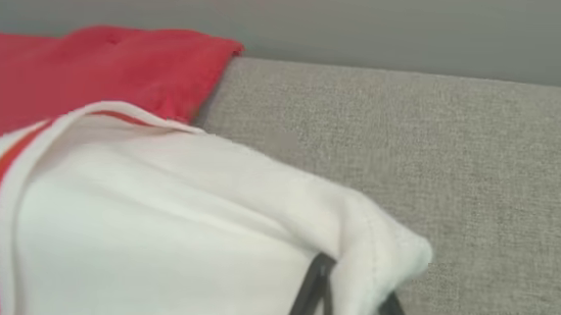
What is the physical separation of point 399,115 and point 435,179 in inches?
1.65

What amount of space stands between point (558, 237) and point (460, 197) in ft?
0.139

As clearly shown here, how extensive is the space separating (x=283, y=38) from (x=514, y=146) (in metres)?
0.273

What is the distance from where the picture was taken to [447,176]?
0.213 meters

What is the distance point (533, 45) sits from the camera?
0.409 metres

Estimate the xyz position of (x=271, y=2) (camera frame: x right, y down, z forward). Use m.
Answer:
(-0.006, -0.127, 0.434)

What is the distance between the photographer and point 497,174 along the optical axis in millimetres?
213

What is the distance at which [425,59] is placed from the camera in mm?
443

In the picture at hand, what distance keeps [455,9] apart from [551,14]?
0.074 meters

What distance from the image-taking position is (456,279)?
18.0 centimetres

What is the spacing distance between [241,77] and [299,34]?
0.202 meters

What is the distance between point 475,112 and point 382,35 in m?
0.213

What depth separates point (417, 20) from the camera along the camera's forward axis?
0.420 metres

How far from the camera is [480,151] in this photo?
0.731 feet

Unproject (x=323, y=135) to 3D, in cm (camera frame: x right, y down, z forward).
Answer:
(2.0, -1.0, 23.2)

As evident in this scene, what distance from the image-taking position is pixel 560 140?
0.747 feet

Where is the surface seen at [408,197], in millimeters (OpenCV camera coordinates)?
(54, 17, 206)

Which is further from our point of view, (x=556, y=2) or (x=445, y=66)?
(x=445, y=66)

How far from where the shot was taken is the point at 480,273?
182mm
